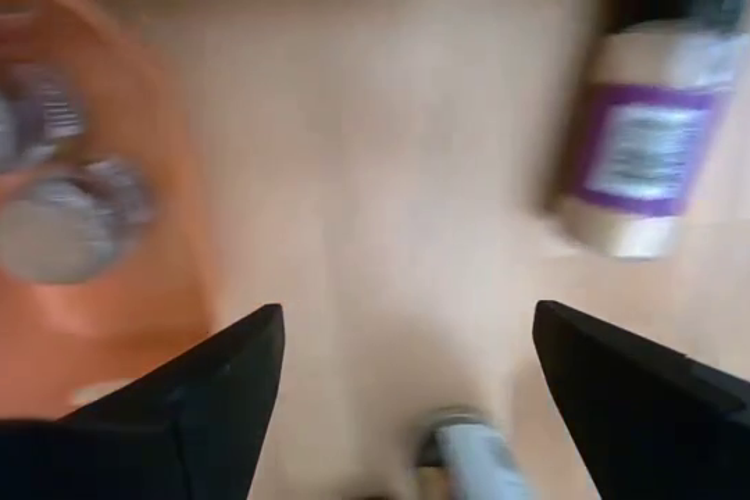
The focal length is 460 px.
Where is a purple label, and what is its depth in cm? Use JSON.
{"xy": [652, 122], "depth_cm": 17.4}
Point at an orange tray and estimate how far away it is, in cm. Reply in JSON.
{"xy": [22, 342], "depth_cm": 20.1}
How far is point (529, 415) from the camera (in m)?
0.276
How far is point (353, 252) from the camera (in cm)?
22.8
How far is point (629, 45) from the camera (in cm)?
17.8
